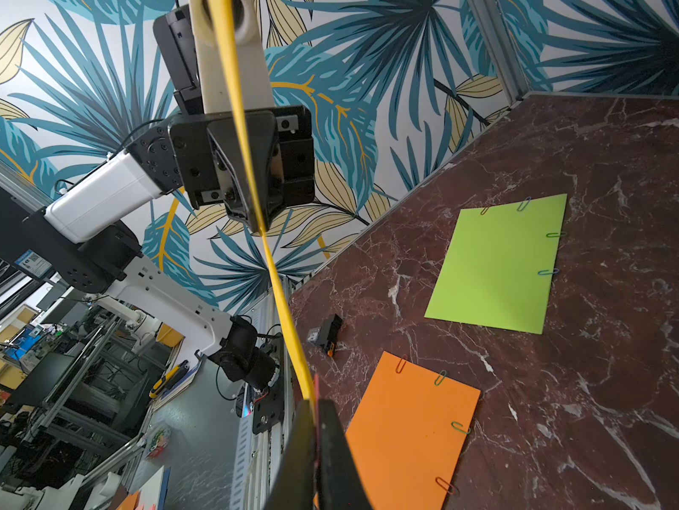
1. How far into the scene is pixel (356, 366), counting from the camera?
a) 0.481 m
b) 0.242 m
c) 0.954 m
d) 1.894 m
a) 0.481 m
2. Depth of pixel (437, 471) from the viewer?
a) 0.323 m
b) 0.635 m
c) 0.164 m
a) 0.323 m
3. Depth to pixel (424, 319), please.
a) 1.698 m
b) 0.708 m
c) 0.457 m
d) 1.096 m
c) 0.457 m
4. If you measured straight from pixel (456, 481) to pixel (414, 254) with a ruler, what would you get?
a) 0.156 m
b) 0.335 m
b) 0.335 m
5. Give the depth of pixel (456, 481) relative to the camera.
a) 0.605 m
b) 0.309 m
b) 0.309 m
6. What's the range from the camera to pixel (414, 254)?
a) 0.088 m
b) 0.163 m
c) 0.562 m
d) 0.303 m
c) 0.562 m
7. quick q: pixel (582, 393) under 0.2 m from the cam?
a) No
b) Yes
a) No
